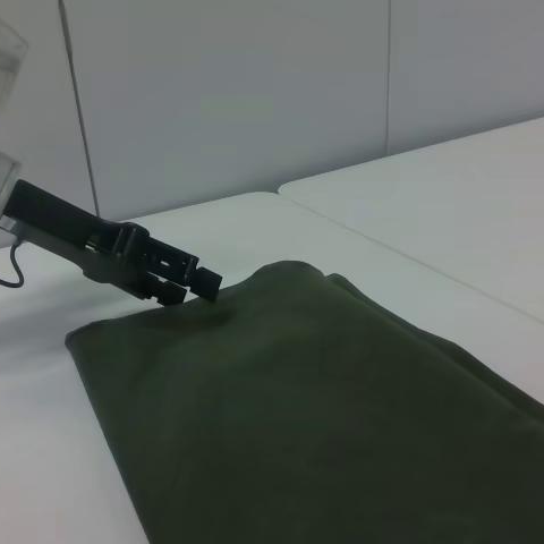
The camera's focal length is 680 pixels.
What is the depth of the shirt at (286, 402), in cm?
40.7
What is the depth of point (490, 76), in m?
0.915
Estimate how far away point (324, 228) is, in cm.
68.5
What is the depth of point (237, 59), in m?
0.756
